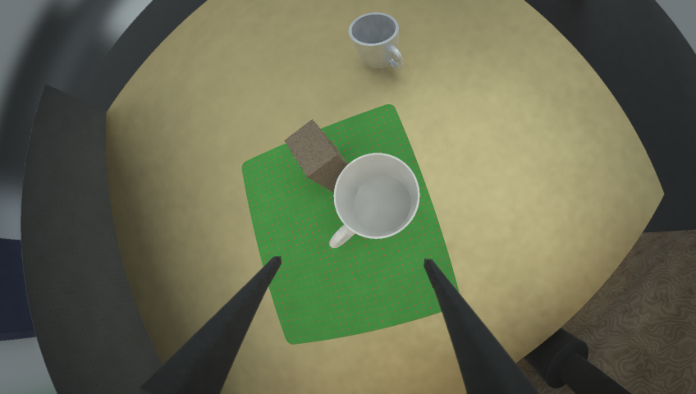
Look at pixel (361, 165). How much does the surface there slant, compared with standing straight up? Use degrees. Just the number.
3
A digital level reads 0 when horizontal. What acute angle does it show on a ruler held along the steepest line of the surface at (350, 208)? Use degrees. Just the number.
85
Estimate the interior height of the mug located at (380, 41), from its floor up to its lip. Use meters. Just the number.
0.061
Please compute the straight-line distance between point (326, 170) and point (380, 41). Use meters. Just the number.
0.271
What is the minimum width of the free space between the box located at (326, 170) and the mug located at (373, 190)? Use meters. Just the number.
0.008
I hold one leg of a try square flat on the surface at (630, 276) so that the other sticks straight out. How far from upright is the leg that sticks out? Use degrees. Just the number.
90
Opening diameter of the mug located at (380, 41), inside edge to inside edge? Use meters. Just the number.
0.066
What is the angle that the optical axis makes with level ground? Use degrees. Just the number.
75
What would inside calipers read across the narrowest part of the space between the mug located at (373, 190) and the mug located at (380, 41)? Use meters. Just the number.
0.156
